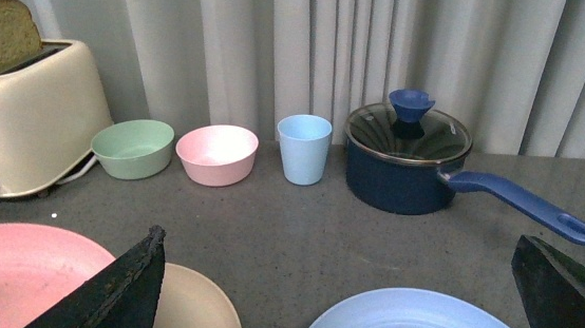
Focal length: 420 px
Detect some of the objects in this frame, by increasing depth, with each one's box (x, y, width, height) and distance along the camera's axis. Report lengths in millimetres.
- light blue cup: [278, 115, 54, 71], 587 mm
- pink bowl: [176, 124, 83, 63], 657 mm
- green bowl: [92, 120, 82, 59], 663 mm

